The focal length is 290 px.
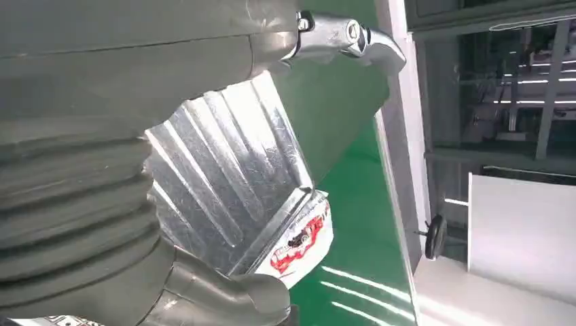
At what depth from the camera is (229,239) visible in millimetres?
296

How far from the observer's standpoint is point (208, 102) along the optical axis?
273 mm

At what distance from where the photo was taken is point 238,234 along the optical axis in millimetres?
306

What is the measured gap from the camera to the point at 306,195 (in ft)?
1.233
